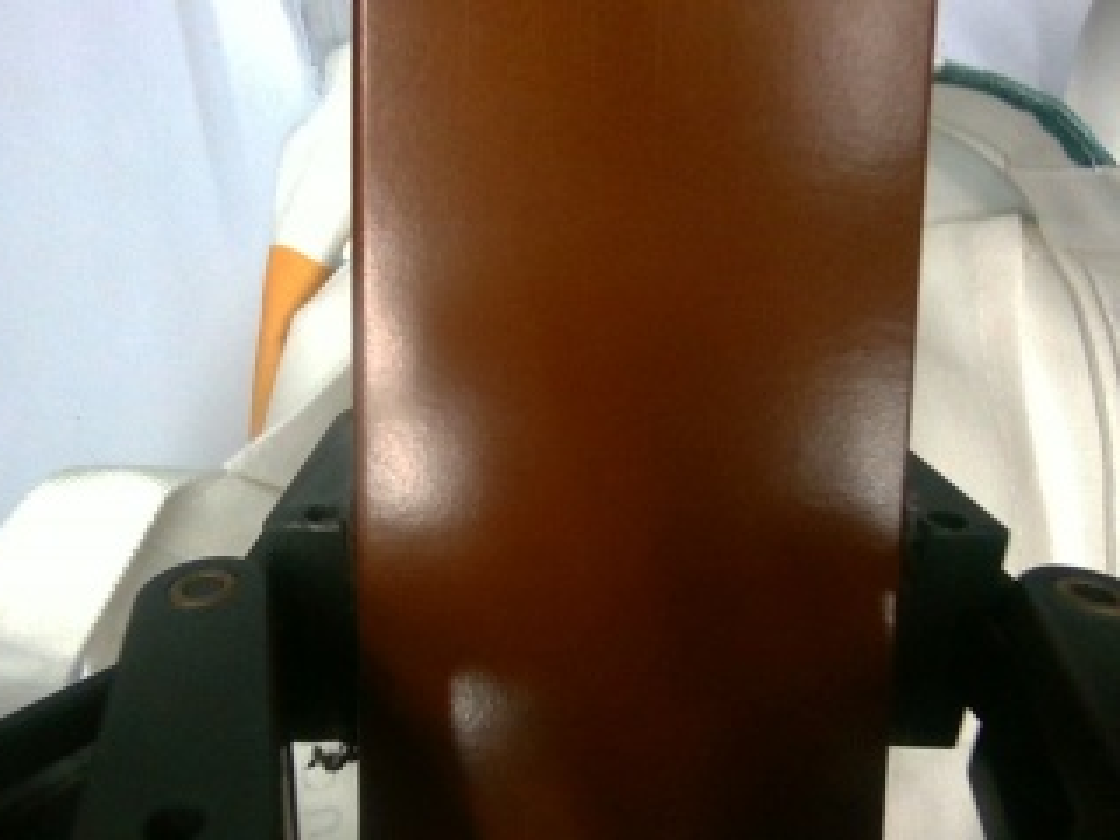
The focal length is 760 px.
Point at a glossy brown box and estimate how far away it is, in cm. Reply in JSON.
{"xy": [642, 159], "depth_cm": 6.7}
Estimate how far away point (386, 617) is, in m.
0.07
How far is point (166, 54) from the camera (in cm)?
24.9
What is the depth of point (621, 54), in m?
0.07
